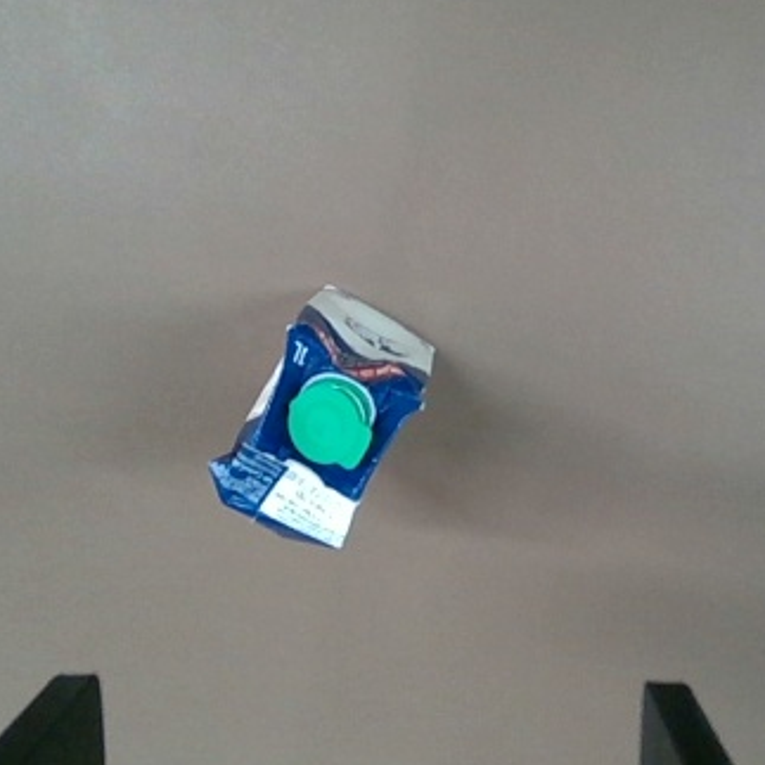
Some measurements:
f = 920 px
Operator: left or right of the jaws: the carton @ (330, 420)
a: right b: left
Robot: b
Operator: tell me up or down in the wrist image to point at the carton
a: down b: up
Robot: b
Operator: Robot, how far forward along the tool axis is the carton from your fingertips?
a: 93 millimetres b: 45 millimetres c: 191 millimetres
Robot: c
